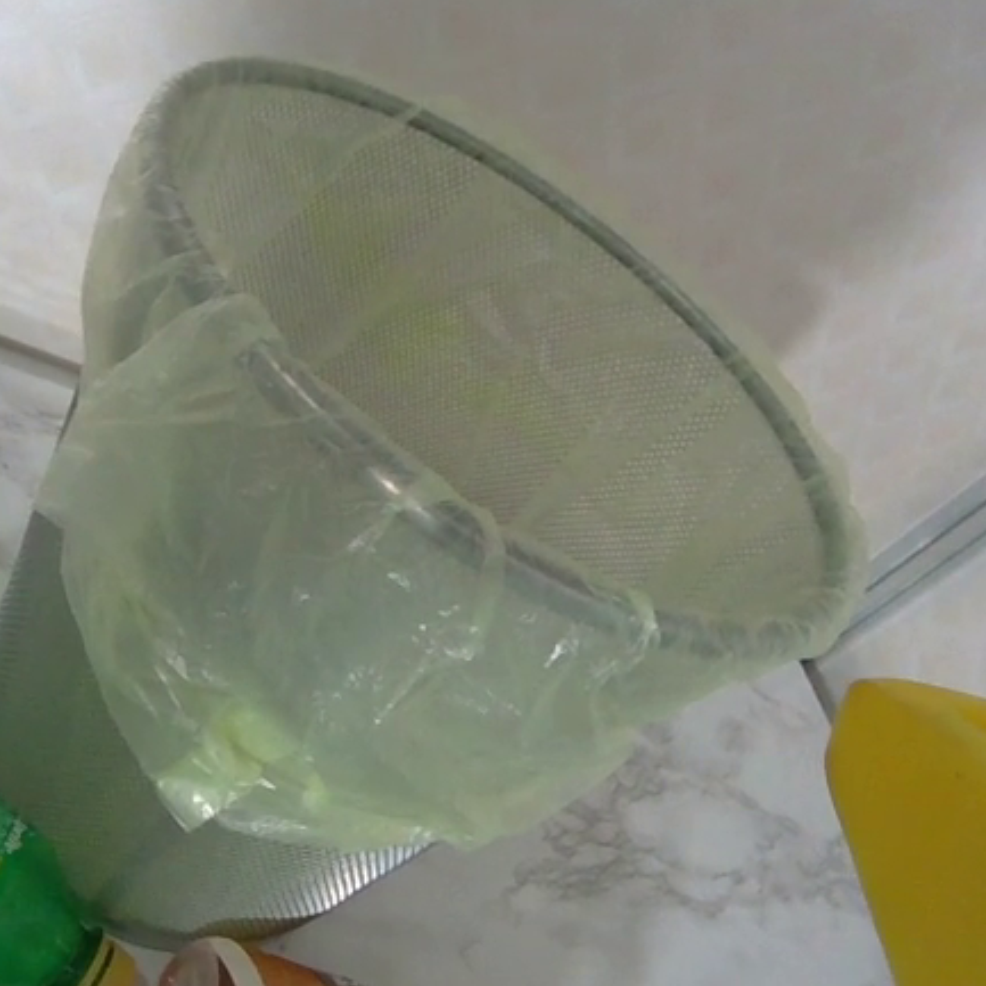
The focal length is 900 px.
(1) Estimate how far from the lens the bin at 559,333 is.
Solution: The camera is 41cm from the bin at 559,333.
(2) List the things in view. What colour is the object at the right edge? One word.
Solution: Yellow
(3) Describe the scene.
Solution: A metal mesh bin lined with a thin, pale green plastic bag stands on a marbled tile surface near a pale wall. A yellow object is at the right edge. Green and orange items are partly visible at the lower left.
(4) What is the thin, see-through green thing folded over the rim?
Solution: It is a plastic bag used as a liner.
(5) What's the left-right separation from the fingertips to the bin at 559,333?
Solution: 8cm to the right.
